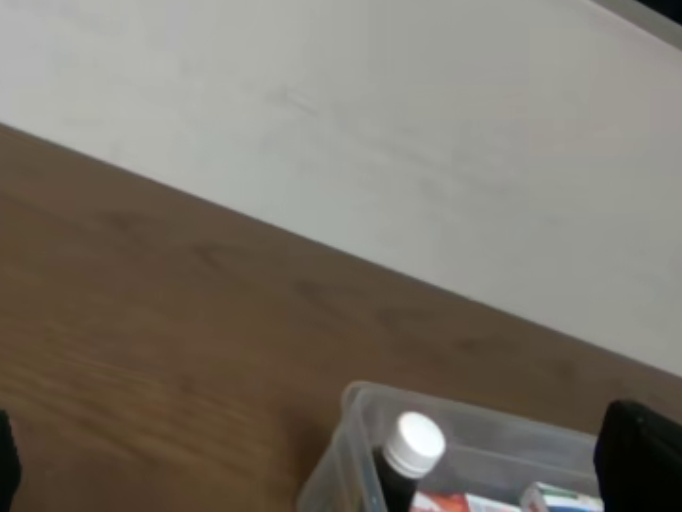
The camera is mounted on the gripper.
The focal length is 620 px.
the move, not forward, that aims the claw at the container at 511,452? Measure in m.
0.156 meters right and 0.268 meters down.
Tool tip moves 0.3 meters along its heading. Still short of the round white cap at 414,444 afterwards?
No.
What left/right and up/down correction puts the round white cap at 414,444 dead ahead of the jaws? Measure in m.
The move is 0.067 meters right and 0.184 meters down.
Forward gap along the gripper's pointing direction between gripper tips and the container at 511,452? Measure in m.
About 0.246 meters, forward only.
